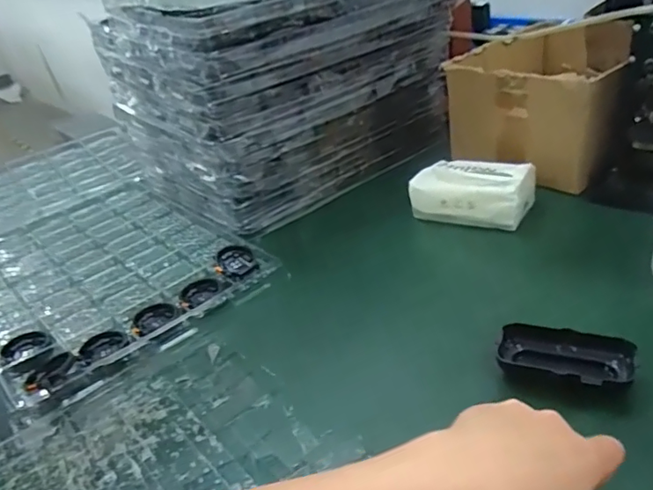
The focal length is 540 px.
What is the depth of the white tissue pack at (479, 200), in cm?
70.5
